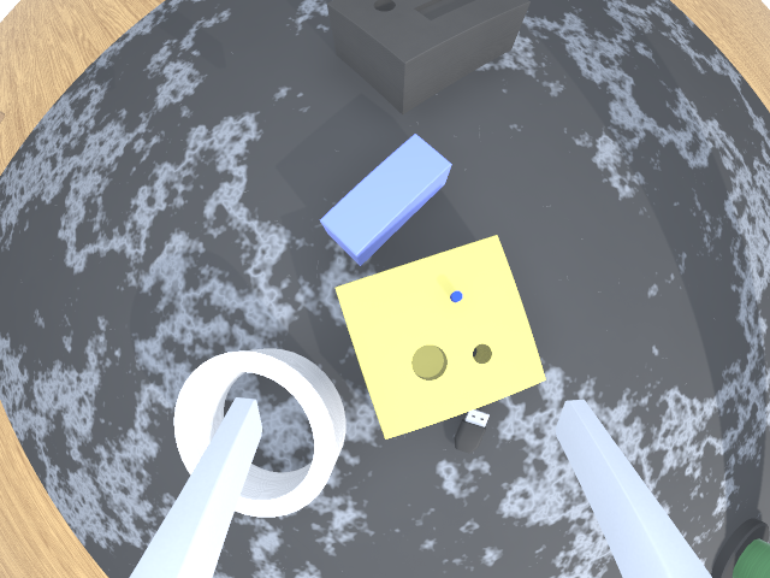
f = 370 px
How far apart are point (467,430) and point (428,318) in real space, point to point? 0.08 metres
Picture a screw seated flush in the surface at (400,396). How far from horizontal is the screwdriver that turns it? 90°
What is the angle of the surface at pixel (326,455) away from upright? 90°
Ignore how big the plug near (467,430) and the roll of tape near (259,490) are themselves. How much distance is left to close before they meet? 0.07 metres
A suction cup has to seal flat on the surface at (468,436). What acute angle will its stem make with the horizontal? 89°
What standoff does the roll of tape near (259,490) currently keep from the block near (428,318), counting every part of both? 0.02 metres
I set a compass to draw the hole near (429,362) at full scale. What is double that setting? 0.02 metres
